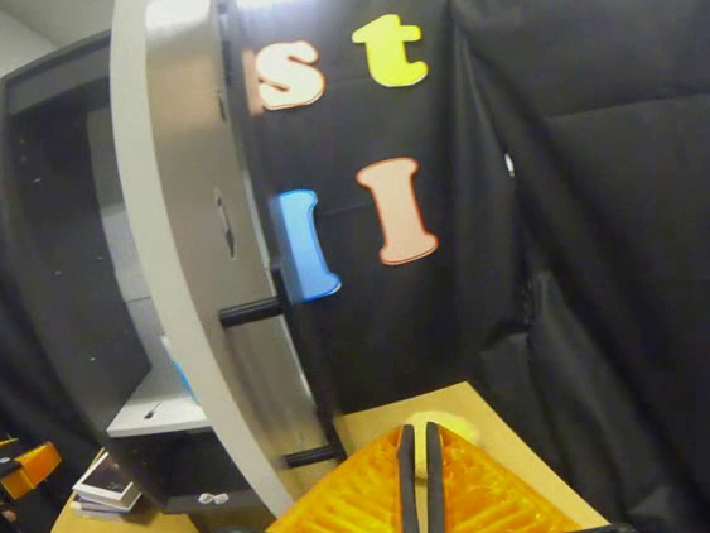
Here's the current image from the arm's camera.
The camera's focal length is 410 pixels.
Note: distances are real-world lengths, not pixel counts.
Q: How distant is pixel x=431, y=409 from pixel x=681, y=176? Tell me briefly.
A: roughly 817 millimeters
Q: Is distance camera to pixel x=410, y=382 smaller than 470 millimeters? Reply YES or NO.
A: NO
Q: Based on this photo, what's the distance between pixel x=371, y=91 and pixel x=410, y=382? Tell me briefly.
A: ~935 millimeters
